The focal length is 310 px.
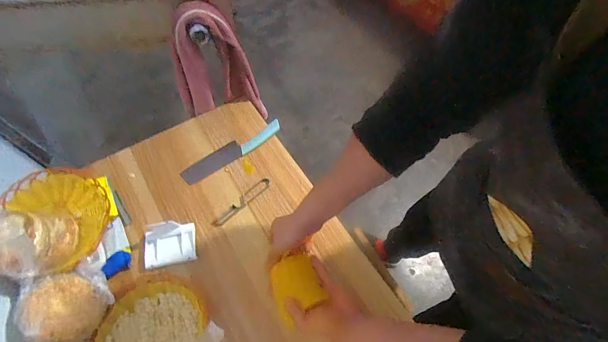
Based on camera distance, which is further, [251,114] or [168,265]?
[251,114]

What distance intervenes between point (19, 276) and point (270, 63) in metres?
1.574

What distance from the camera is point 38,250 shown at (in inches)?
21.77

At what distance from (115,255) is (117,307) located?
0.340ft

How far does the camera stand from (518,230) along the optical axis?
11.89 inches

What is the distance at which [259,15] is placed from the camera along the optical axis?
232.3 cm

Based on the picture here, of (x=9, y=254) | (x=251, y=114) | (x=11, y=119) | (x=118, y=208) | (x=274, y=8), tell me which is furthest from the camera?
(x=274, y=8)

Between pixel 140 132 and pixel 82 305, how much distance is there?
1013 millimetres

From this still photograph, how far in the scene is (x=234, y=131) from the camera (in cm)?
85.7

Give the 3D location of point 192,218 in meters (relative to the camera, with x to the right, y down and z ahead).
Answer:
(-0.244, 0.104, 0.684)

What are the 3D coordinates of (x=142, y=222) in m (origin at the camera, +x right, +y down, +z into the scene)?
(-0.350, 0.112, 0.677)

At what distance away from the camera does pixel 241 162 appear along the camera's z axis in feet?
2.487

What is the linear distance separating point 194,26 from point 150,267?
19.44 inches

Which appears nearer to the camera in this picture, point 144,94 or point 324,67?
point 144,94

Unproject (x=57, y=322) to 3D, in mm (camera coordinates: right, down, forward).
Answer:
(-376, 231, 476)

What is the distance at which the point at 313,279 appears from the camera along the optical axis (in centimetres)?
57.4

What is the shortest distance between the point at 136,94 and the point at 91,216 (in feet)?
2.328

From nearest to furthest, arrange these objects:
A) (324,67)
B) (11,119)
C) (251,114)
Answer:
(251,114), (11,119), (324,67)

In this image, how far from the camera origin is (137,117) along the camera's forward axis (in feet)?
4.245

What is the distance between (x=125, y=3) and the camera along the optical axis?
0.707 m

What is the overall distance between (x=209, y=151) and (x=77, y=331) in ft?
1.442

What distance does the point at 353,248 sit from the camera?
2.262 feet

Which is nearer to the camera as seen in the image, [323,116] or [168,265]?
[168,265]
